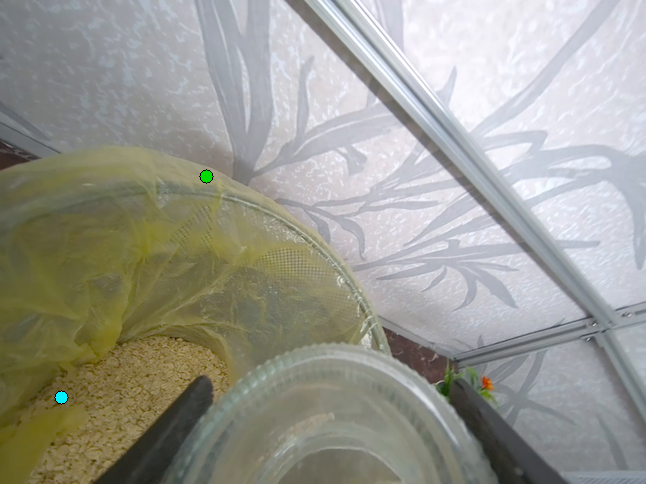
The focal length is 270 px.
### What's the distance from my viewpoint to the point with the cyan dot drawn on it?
287 mm

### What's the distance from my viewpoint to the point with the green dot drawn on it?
192 mm

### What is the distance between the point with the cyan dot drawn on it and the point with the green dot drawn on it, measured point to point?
277 mm

